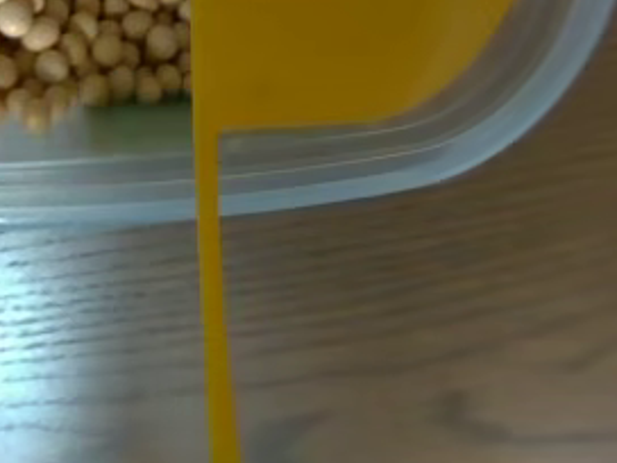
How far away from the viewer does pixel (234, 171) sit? 14.3 cm
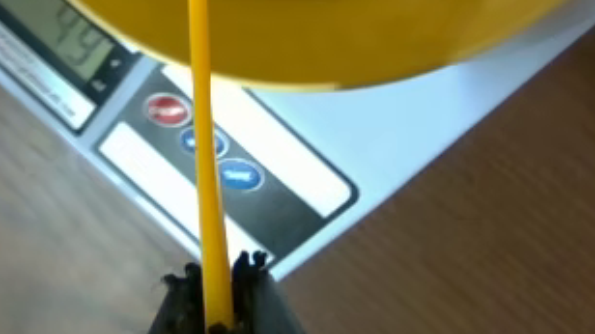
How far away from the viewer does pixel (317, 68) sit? 10.8 cm
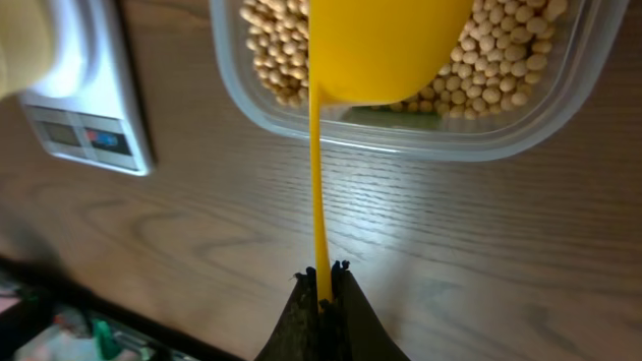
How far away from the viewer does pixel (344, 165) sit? 24.7 cm
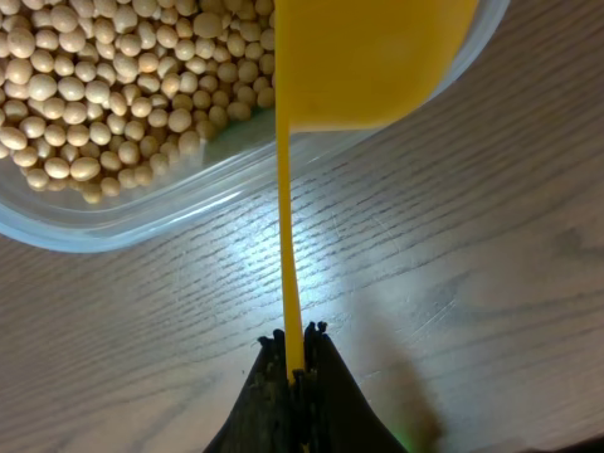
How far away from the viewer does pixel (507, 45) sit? 17.1 cm
